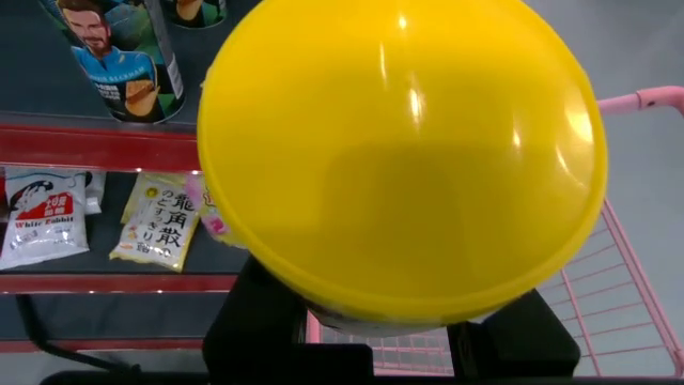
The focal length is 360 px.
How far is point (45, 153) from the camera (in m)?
0.32
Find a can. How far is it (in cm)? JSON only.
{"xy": [112, 28], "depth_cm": 23.0}
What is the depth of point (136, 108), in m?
0.29
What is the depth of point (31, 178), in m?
0.67
